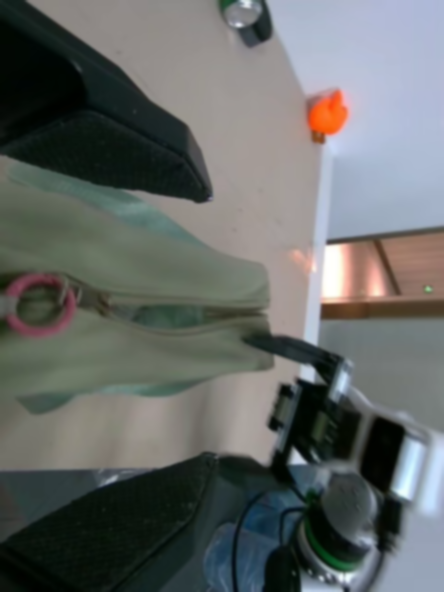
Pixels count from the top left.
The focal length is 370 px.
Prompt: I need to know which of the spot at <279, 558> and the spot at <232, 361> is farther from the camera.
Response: the spot at <279, 558>

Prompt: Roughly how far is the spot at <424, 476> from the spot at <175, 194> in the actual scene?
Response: roughly 0.210 meters

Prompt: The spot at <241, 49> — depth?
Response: roughly 0.567 meters

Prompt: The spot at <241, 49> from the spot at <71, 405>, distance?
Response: roughly 0.571 meters

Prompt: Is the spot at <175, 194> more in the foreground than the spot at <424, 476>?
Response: yes

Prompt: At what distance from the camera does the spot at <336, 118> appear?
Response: roughly 0.804 meters

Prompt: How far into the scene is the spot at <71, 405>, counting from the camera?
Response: roughly 0.292 meters

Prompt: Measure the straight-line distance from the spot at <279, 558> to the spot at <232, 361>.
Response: roughly 0.203 meters

